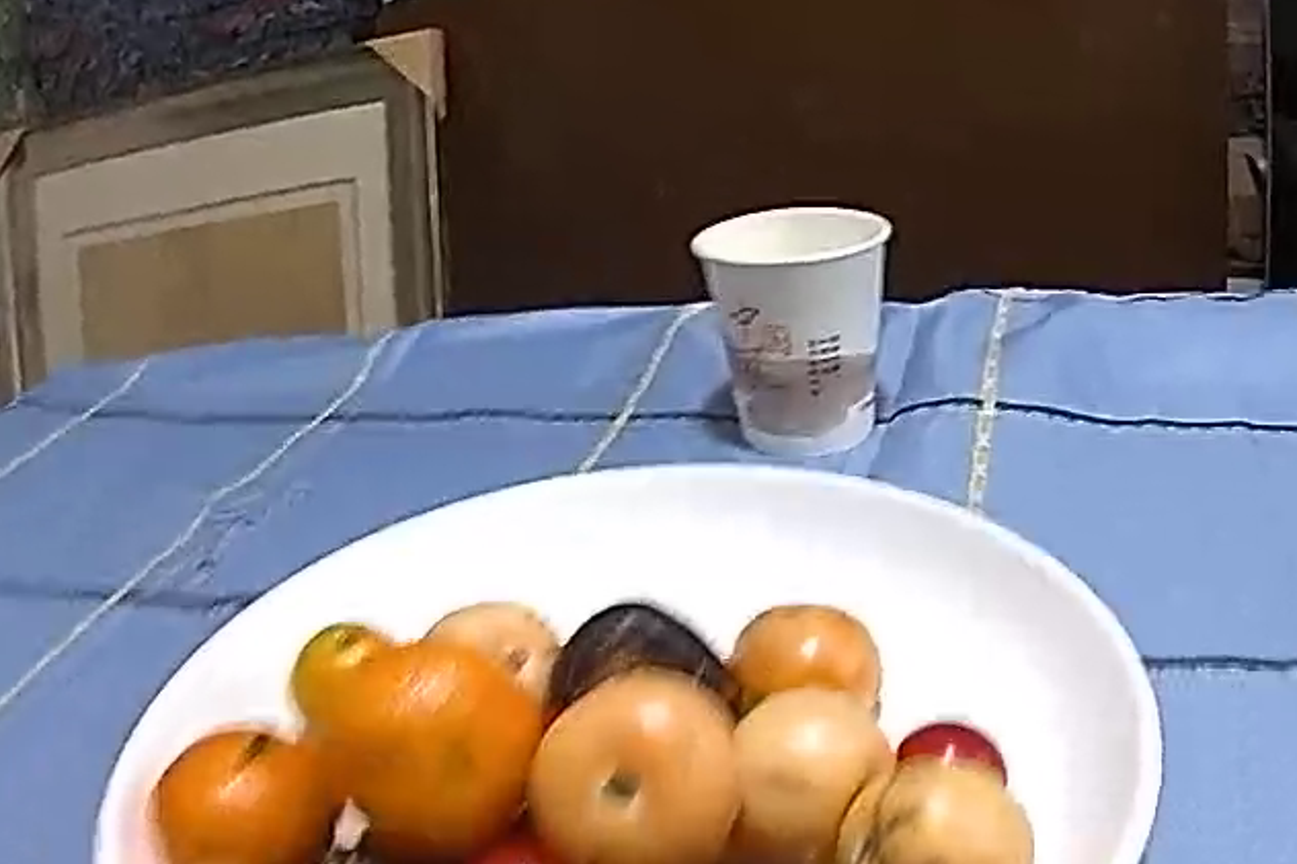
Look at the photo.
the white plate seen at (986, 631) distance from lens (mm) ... 339
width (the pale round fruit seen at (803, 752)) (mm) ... 28
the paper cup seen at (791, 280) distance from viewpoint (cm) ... 44
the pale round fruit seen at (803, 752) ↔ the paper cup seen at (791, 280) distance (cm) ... 23
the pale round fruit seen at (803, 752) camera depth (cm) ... 27
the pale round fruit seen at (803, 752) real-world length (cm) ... 4
